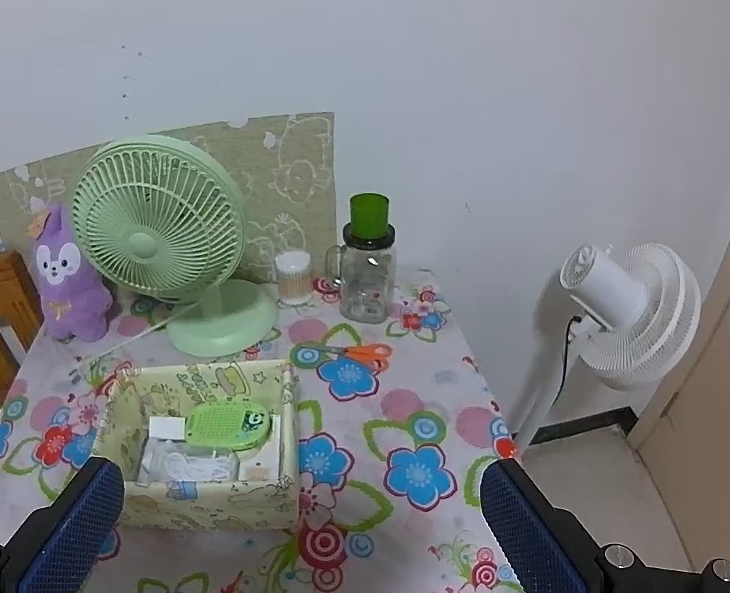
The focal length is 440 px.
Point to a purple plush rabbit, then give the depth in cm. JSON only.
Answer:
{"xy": [67, 279], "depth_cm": 55.7}

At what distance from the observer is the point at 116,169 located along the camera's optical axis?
1.267 ft

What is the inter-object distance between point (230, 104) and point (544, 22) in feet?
1.693

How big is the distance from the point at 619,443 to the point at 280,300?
1.336 meters

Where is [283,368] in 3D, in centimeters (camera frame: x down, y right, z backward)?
(7.6, -8.6, -45.2)

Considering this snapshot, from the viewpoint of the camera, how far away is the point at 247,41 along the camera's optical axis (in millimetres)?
520

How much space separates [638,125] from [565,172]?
21.2 centimetres

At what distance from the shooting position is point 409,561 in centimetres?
37.1

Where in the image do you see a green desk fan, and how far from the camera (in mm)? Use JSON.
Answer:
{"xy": [163, 229], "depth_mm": 425}

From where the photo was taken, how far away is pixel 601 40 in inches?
23.30

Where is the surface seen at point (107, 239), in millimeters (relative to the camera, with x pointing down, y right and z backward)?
(-70, -284, -426)

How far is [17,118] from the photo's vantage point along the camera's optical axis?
475mm

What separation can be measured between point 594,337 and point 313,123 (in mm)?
628

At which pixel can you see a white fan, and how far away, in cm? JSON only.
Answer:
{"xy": [631, 314], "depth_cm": 69.4}

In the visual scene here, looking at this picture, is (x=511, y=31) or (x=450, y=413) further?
(x=511, y=31)

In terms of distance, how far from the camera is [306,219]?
2.315 feet

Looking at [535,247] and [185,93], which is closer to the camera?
[185,93]

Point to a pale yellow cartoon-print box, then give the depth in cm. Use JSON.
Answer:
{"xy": [213, 509], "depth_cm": 34.5}

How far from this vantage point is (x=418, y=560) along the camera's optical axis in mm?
373

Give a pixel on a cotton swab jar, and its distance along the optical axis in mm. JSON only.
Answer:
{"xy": [292, 276], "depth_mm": 662}

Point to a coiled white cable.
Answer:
[191,464]

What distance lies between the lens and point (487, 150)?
69.4cm

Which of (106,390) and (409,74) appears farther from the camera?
(409,74)
